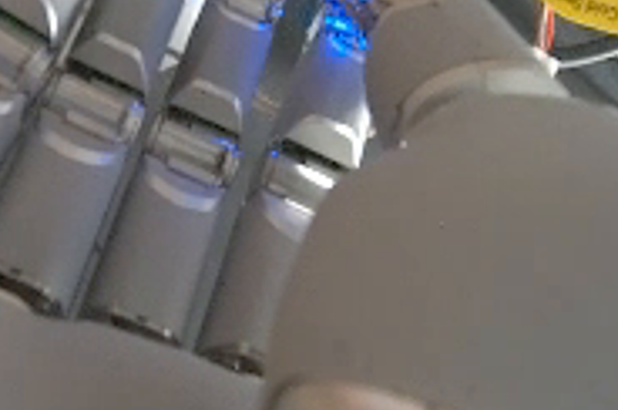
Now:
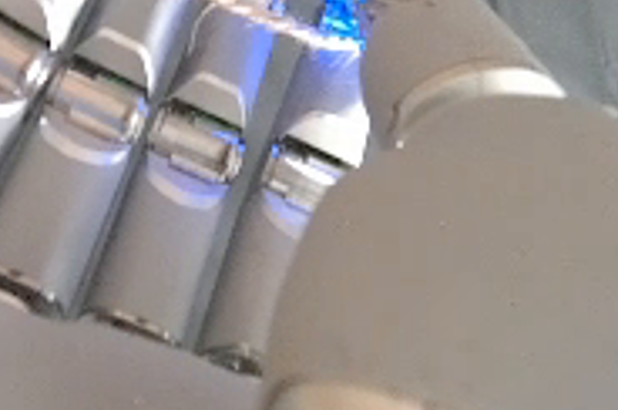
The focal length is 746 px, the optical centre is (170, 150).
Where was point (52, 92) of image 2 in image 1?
moved
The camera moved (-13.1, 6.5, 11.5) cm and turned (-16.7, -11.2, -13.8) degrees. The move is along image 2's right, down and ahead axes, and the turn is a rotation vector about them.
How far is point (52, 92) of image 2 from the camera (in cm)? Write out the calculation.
In image 1: it moved, so can't triangulate
Depth: about 11.0 cm
